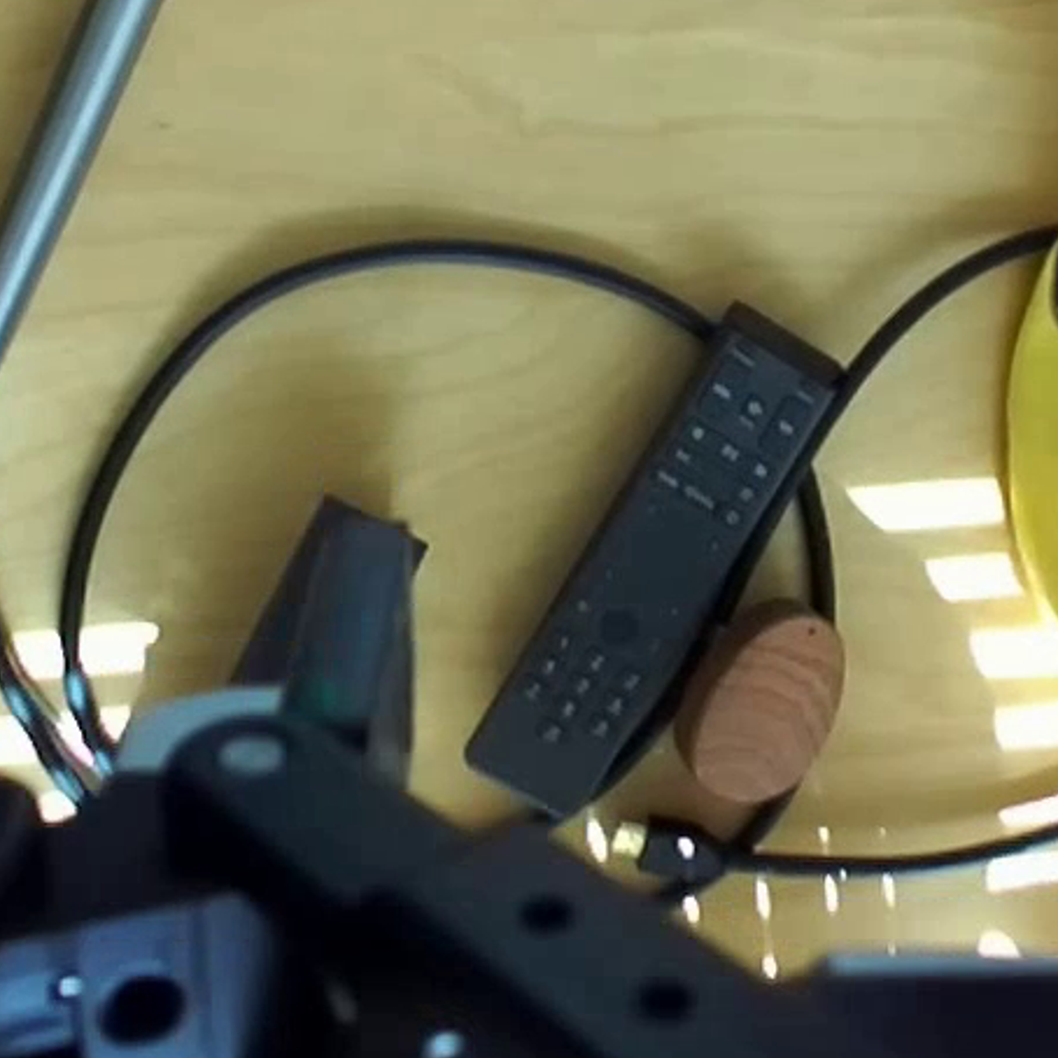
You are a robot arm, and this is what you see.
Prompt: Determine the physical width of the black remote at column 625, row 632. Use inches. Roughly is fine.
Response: 2 inches

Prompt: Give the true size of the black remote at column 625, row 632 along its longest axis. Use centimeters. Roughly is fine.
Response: 18 centimeters

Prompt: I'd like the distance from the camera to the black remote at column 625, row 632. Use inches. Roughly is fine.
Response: 23 inches

